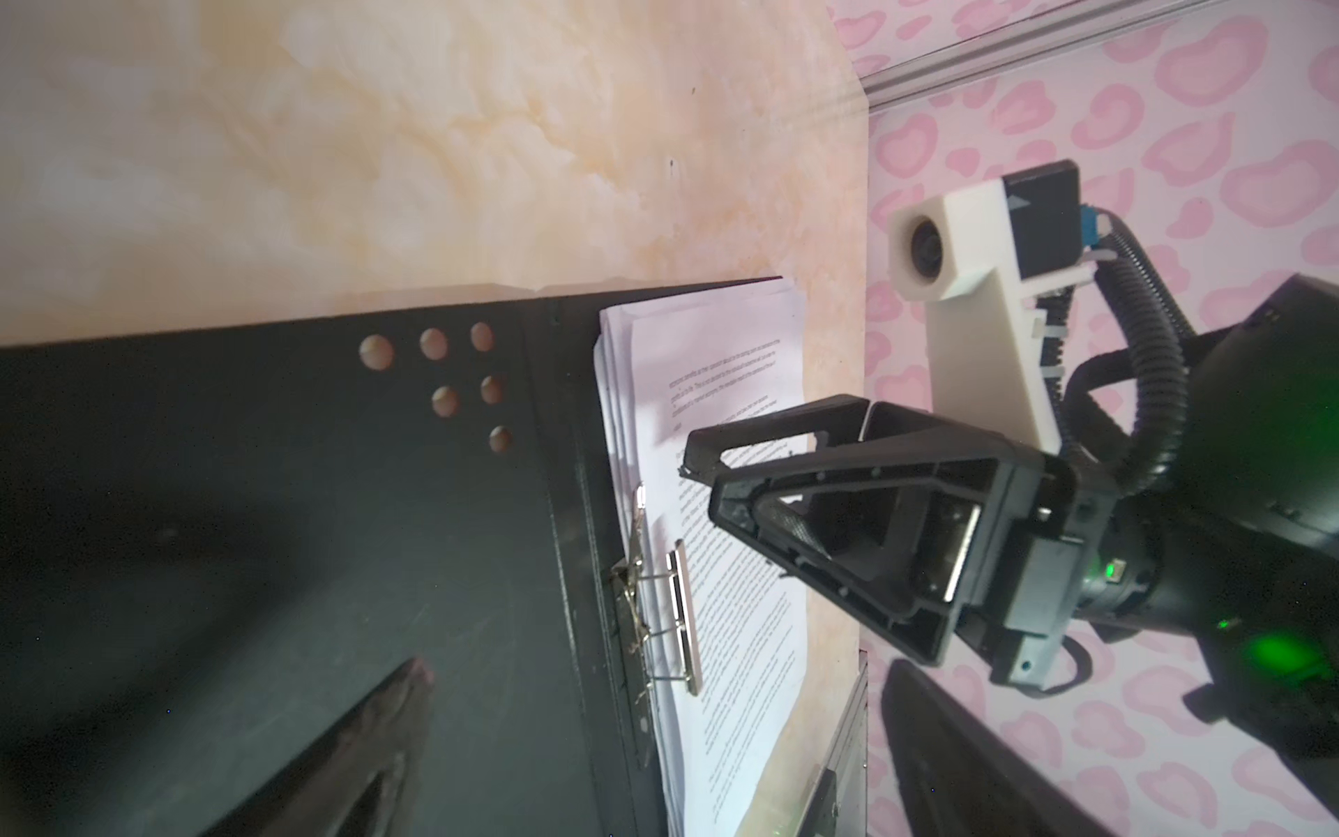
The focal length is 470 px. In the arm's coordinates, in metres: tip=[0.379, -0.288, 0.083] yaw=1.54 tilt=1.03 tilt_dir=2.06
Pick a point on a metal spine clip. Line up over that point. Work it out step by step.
Metal spine clip: pixel (684, 616)
Spot straight below the gripper: (446, 606)
Offset right in the picture ≈ 0.105 m
Offset up in the picture ≈ -0.035 m
Picture right, in the arm's axes = (cos(yaw), sin(yaw)) = (cos(1.54), sin(1.54)) = (0.031, 1.000)
Picture up, in the arm's axes = (-sin(yaw), cos(yaw)) = (-1.000, 0.031)
Move = offset right × picture right + offset up × picture up = 0.105 × (0.031, 1.000) + (-0.035) × (-1.000, 0.031) = (0.038, 0.104) m
Goal = tip + move = (0.379, -0.288) + (0.038, 0.104) = (0.417, -0.184) m
Distance to move = √(0.038² + 0.104²) = 0.111 m
Already lined up (within 0.02 m)? 0.111 ≥ 0.02, so no
